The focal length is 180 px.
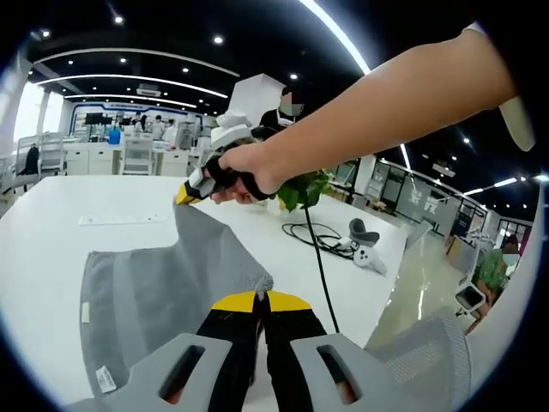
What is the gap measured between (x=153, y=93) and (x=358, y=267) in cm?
704.2

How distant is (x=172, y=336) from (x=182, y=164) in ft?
8.939

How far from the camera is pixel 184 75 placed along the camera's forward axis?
3.511m

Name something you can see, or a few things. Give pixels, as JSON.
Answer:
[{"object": "white desk", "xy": [51, 232]}]

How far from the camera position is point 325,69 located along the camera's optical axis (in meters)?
2.513

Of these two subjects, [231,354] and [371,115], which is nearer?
[231,354]

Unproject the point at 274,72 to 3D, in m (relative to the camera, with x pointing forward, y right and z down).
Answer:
(3.045, 0.137, -2.872)

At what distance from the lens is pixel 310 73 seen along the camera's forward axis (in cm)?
279.6

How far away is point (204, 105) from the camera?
5.766 metres

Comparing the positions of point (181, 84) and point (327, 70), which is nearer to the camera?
point (327, 70)

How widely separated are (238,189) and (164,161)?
258.6 centimetres

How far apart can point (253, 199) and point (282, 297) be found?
20.3 cm

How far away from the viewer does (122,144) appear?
6.771 feet

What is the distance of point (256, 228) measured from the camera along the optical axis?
632mm

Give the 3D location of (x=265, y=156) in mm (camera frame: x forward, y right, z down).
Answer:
(225, -4, -66)

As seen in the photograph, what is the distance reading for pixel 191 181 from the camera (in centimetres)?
27.5

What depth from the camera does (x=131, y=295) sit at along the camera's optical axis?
0.212 metres

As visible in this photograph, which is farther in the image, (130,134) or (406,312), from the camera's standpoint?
(130,134)
